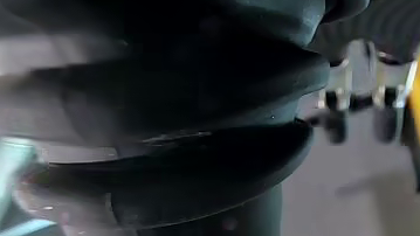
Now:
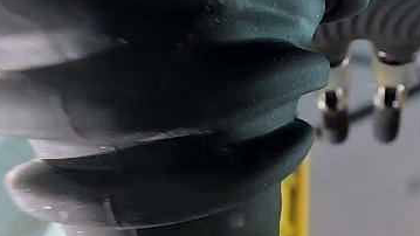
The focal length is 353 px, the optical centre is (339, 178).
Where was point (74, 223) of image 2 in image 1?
on the gripper
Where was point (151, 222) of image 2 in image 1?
on the gripper
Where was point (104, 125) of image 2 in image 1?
on the gripper
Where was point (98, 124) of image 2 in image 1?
on the gripper
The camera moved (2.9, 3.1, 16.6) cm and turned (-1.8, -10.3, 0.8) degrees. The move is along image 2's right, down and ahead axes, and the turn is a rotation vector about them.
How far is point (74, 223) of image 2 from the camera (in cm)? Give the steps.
Same point in image 1: it moves with the camera, so can't triangulate
Estimated depth ≈ 6.0 cm
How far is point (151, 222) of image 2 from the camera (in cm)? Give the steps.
Same point in image 1: it moves with the camera, so can't triangulate
Estimated depth ≈ 6.0 cm
